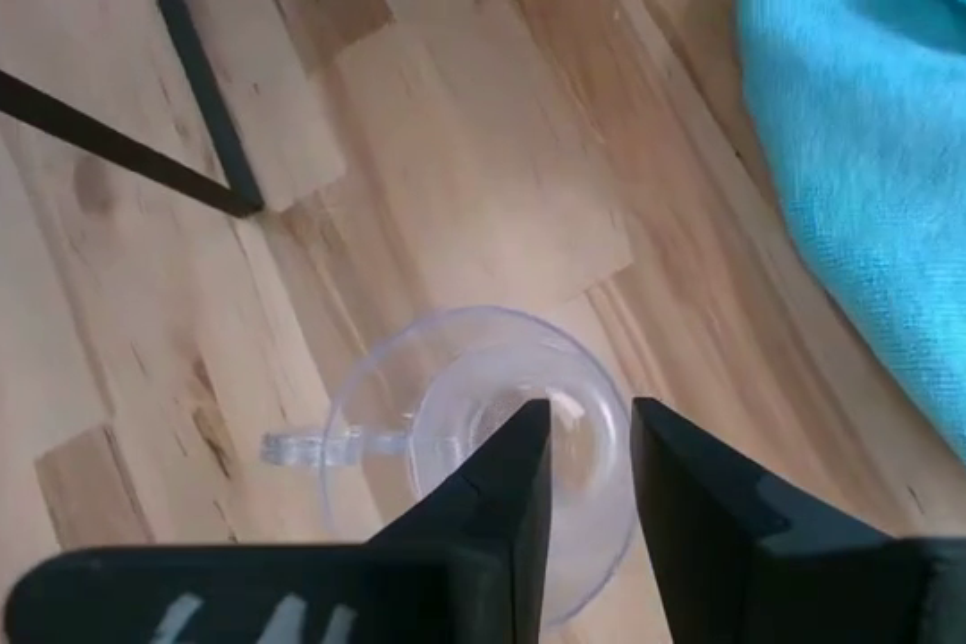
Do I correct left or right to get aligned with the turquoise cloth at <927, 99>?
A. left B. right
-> B
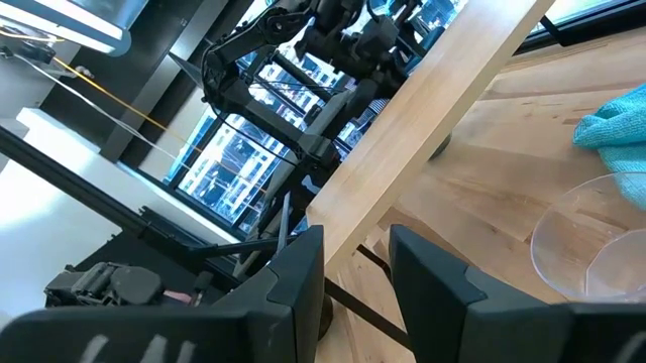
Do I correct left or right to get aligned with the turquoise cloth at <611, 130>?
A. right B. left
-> A
